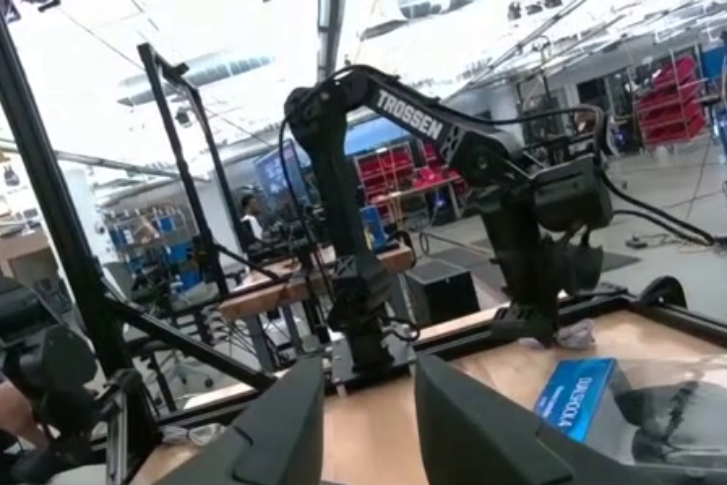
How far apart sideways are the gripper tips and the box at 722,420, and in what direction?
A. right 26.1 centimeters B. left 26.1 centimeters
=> A
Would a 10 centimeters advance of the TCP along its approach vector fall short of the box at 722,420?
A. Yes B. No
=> A
